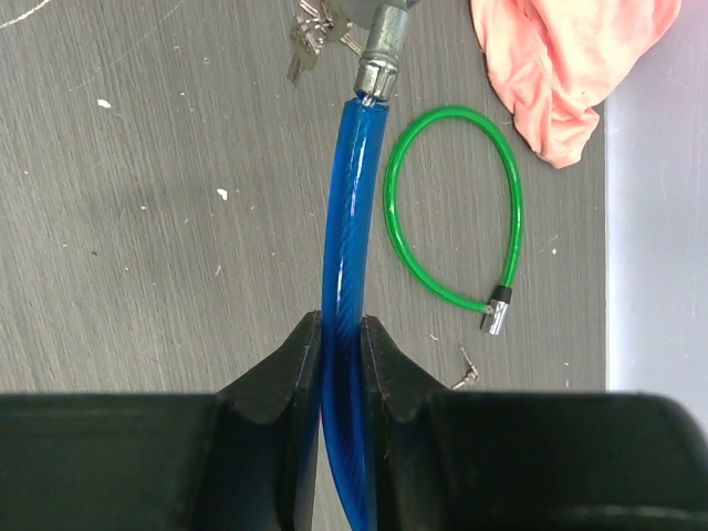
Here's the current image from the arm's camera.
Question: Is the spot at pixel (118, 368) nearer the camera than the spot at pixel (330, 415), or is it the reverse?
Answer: The spot at pixel (330, 415)

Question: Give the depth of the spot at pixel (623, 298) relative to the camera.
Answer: 24.6 inches

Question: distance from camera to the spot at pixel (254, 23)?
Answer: 14.2 inches

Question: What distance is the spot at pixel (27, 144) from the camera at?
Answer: 11.9 inches

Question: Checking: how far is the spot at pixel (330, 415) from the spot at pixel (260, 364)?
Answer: 1.4 inches

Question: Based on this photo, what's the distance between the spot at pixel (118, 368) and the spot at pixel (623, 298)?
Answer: 25.5 inches

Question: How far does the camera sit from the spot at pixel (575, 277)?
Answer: 23.1 inches

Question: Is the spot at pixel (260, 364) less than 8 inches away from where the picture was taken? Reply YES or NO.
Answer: YES

